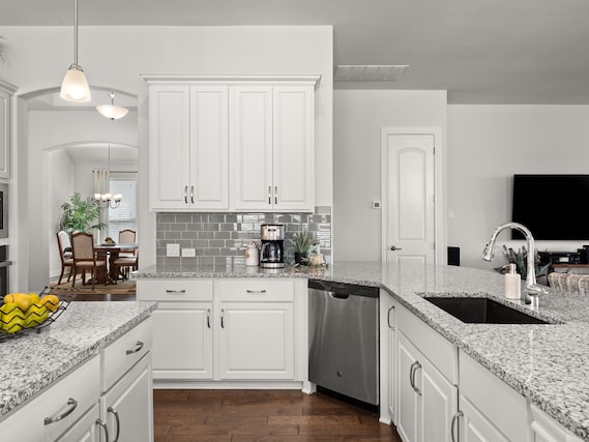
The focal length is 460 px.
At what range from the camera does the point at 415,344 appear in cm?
228

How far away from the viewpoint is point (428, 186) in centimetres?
584

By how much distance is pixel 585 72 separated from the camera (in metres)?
5.19

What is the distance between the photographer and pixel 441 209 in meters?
5.82

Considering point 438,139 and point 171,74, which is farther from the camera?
point 438,139

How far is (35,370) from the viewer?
1187 millimetres

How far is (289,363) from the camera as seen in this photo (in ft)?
11.4

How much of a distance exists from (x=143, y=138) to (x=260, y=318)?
6.05 ft

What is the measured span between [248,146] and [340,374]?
1882 mm

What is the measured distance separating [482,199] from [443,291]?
14.2 ft

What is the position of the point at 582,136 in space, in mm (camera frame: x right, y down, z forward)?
(3938, -1163, 6461)

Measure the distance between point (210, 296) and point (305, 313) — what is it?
721 millimetres

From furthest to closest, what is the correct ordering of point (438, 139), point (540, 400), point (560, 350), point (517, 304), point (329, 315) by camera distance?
point (438, 139), point (329, 315), point (517, 304), point (560, 350), point (540, 400)

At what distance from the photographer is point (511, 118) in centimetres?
643

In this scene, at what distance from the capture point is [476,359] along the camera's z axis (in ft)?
4.69

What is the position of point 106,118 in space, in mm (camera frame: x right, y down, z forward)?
(-3038, -1652, 7390)

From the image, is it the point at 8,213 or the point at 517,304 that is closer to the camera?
the point at 517,304

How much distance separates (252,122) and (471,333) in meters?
2.62

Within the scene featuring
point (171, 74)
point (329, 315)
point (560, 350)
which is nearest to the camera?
point (560, 350)

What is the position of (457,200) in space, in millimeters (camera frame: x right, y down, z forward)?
(2222, -284, 6409)

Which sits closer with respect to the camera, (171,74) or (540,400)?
(540,400)

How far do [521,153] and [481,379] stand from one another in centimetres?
574

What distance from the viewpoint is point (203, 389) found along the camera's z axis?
350cm
